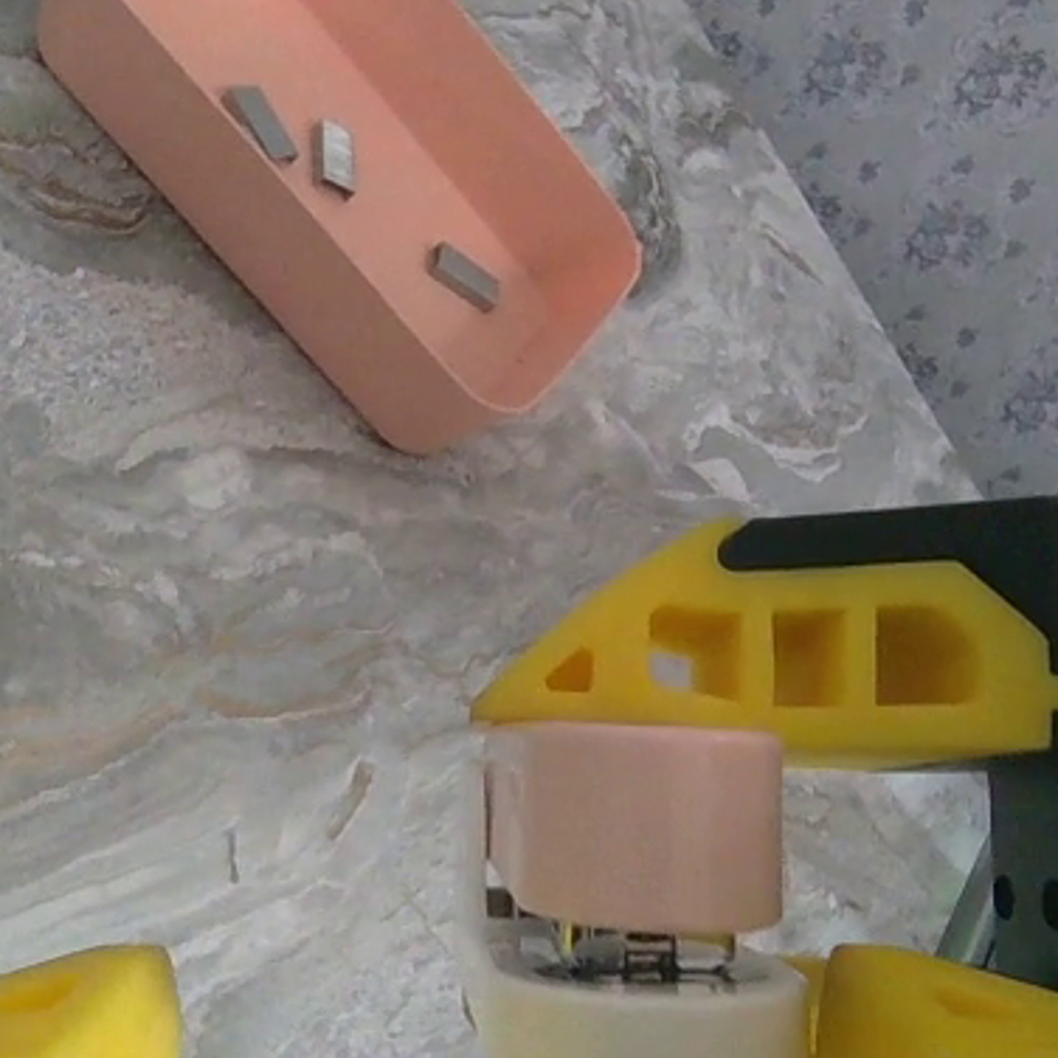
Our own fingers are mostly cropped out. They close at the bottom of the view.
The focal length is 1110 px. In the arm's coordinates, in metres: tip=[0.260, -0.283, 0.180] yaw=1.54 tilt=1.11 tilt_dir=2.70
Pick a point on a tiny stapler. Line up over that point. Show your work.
Tiny stapler: pixel (637, 828)
Where the gripper would land: (499, 1008)
Offset right in the picture ≈ 0.001 m
Offset up in the picture ≈ 0.012 m
Picture right, in the arm's axes = (cos(yaw), sin(yaw)) = (cos(1.54), sin(1.54)) = (0.031, 1.000)
Picture up, in the arm's axes = (-sin(yaw), cos(yaw)) = (-1.000, 0.031)
Move = offset right · picture right + offset up · picture up = 0.001 · (0.031, 1.000) + 0.012 · (-1.000, 0.031) = (-0.012, 0.001) m
New position = tip + move = (0.260, -0.283) + (-0.012, 0.001) = (0.248, -0.282) m
Length of the move = √((-0.012)² + 0.001²) = 0.012 m
Lined up before the move (within 0.02 m)? 0.012 < 0.02, so yes
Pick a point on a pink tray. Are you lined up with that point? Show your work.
Pink tray: pixel (513, 355)
Where the gripper would land: (499, 1008)
Offset right in the picture ≈ 0.128 m
Offset up in the picture ≈ 0.251 m
Picture right, in the arm's axes = (cos(yaw), sin(yaw)) = (cos(1.54), sin(1.54)) = (0.031, 1.000)
Picture up, in the arm's axes = (-sin(yaw), cos(yaw)) = (-1.000, 0.031)
Move = offset right · picture right + offset up · picture up = 0.128 · (0.031, 1.000) + 0.251 · (-1.000, 0.031) = (-0.247, 0.136) m
New position = tip + move = (0.260, -0.283) + (-0.247, 0.136) = (0.013, -0.147) m
Length of the move = √((-0.247)² + 0.136²) = 0.282 m
Lined up (within 0.02 m)? 0.282 ≥ 0.02, so no
